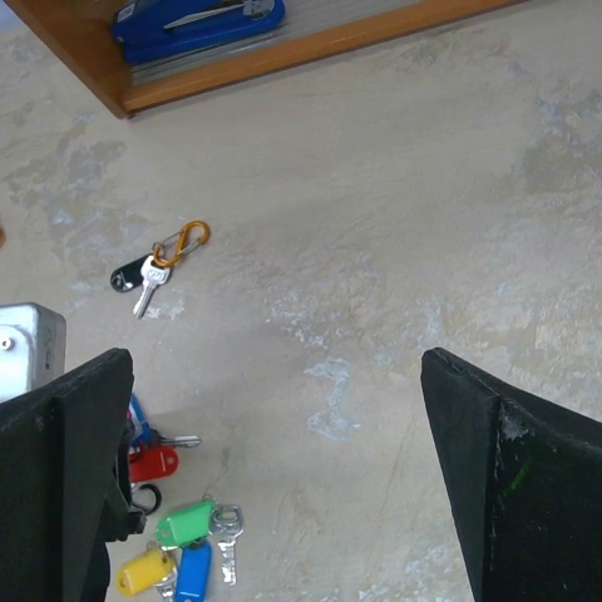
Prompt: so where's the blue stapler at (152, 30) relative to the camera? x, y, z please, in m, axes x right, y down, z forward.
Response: [-0.112, -0.244, 0.431]

